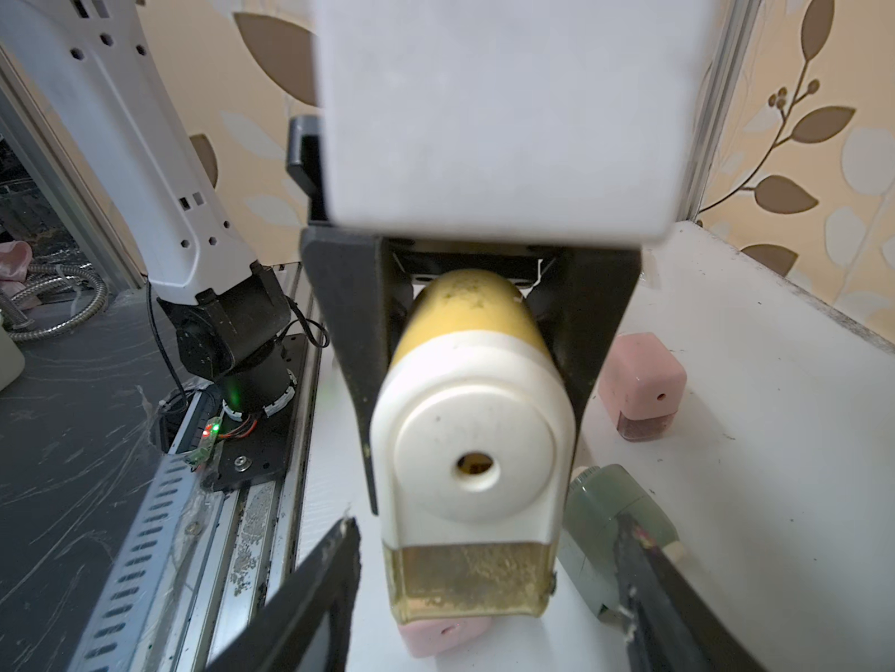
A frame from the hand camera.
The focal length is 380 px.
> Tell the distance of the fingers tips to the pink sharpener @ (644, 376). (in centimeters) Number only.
27.8
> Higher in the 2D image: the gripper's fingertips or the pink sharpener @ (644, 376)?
the pink sharpener @ (644, 376)
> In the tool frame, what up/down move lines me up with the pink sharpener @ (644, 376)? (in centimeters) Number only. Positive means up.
-9.6
